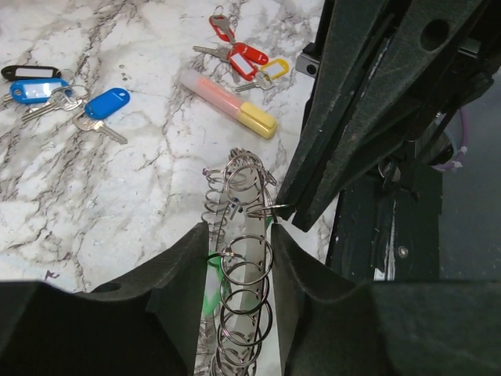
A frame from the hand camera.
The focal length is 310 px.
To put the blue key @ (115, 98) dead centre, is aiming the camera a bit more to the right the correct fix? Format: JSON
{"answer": "no"}

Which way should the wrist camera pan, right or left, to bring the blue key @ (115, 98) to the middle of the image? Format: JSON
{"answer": "left"}

